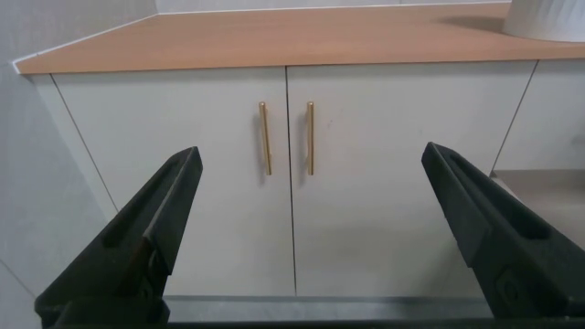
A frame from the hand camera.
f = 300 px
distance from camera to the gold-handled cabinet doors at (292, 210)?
That's 27 inches.
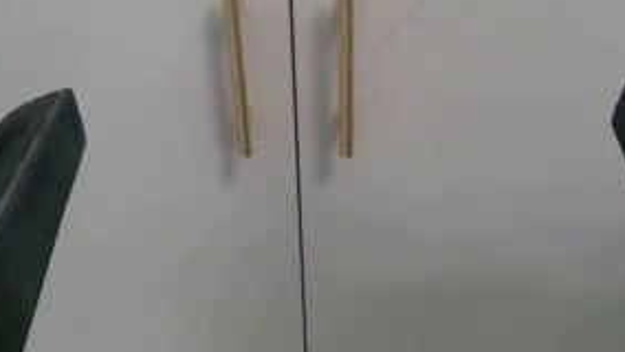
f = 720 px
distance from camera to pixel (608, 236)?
That's 27 inches.
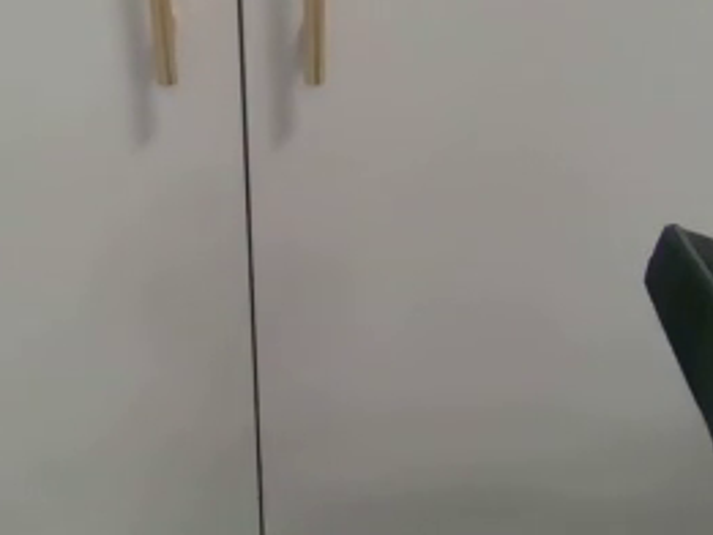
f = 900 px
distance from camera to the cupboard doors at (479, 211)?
That's 23 inches.
